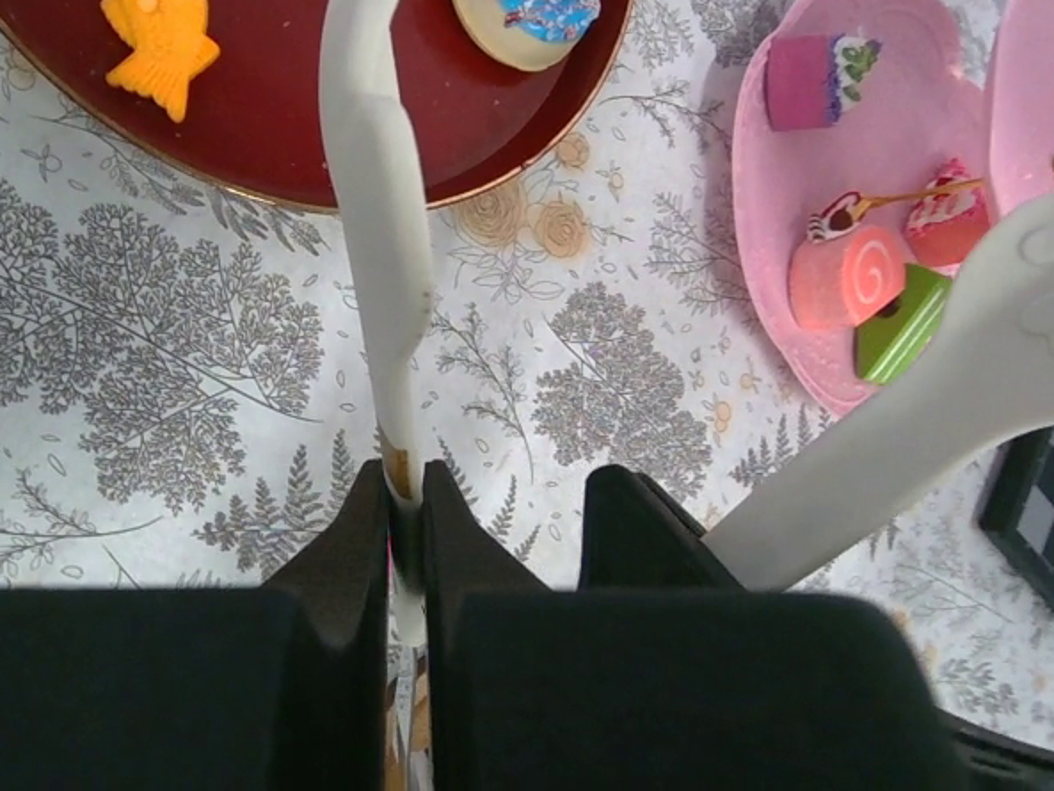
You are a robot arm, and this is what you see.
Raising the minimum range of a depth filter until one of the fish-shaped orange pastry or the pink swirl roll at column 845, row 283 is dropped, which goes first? the fish-shaped orange pastry
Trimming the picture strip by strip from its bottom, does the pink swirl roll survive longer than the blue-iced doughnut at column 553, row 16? no
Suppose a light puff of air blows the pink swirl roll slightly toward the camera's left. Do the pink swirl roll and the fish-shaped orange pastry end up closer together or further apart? closer together
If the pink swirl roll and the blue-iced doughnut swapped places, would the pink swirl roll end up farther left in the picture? yes
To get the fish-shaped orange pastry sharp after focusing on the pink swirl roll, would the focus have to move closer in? yes
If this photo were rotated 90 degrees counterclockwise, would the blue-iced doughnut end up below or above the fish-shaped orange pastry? above
